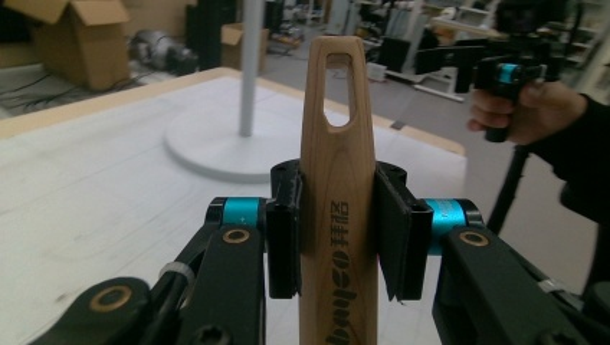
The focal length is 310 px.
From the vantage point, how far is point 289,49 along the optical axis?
3.810 m

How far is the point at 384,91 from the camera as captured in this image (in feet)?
10.018

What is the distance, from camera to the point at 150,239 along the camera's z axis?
27.1 cm

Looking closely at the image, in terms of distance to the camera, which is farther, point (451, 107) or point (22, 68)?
point (451, 107)

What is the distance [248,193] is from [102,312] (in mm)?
299

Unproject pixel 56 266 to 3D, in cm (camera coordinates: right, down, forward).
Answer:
(-18.9, 7.2, 23.6)

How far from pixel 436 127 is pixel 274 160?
7.752 ft

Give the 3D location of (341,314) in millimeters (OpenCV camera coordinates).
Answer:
(9, 37, 80)

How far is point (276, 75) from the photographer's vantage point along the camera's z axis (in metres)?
2.857

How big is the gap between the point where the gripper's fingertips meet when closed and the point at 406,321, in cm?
18.6

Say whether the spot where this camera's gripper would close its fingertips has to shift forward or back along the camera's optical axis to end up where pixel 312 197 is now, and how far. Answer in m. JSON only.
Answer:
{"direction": "back", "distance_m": 0.031}

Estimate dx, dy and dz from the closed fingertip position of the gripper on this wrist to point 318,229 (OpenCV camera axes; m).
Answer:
(-0.006, 0.008, -0.030)

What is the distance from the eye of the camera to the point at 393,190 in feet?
0.254

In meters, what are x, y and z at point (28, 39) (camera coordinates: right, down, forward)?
(-1.830, -0.880, 2.051)

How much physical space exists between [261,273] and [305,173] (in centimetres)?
3.2

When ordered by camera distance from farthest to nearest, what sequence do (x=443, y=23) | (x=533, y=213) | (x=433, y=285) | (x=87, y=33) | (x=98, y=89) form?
1. (x=443, y=23)
2. (x=98, y=89)
3. (x=87, y=33)
4. (x=533, y=213)
5. (x=433, y=285)

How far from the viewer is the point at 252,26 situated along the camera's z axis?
1.185 ft

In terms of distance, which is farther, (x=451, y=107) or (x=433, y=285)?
(x=451, y=107)

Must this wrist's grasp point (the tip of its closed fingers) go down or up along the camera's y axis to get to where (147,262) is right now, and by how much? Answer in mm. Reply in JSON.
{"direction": "down", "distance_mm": 65}

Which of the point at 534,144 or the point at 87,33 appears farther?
the point at 87,33

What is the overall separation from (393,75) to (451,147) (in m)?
3.091

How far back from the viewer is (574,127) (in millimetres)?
327

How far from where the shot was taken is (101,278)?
0.233 m

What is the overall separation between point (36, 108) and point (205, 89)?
167.4 cm

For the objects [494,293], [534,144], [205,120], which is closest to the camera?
[494,293]

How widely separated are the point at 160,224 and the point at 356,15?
14.003 ft

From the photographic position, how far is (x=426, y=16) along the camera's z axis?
3352 mm
